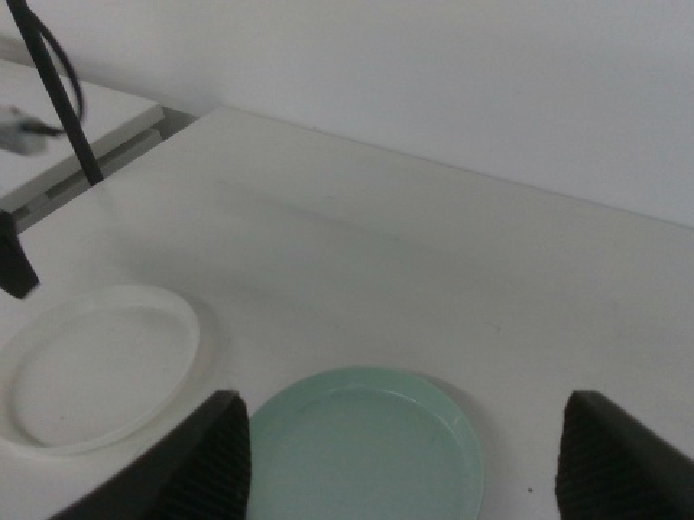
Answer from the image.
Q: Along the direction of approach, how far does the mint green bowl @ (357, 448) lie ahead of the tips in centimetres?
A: 31.5
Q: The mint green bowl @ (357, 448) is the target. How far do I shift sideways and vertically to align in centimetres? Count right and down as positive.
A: [-1.9, +23.5]
